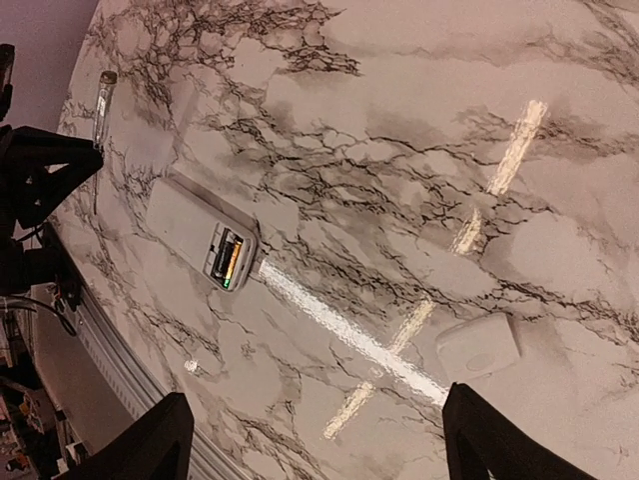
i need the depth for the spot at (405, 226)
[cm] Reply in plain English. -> The spot at (405, 226) appears at a camera distance of 21.0cm.
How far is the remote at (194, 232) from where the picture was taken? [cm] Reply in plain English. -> The distance from the camera to the remote at (194, 232) is 28.0cm.
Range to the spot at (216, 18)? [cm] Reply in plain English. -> The camera sees the spot at (216, 18) at a depth of 27.9cm.
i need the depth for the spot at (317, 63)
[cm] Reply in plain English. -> The camera's distance to the spot at (317, 63) comes out to 23.1cm.
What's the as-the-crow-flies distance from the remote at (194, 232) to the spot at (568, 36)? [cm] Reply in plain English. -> In the real scene, the remote at (194, 232) and the spot at (568, 36) are separated by 31.3cm, point to point.
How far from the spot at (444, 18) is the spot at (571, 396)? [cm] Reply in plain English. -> Taking depth into account, the spot at (571, 396) and the spot at (444, 18) are 25.6cm apart.
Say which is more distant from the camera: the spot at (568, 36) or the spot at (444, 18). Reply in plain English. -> For the spot at (568, 36) versus the spot at (444, 18), the deeper object is the spot at (444, 18).
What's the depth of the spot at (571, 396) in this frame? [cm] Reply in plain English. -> Looking through the camera, the spot at (571, 396) is about 15.8cm away.
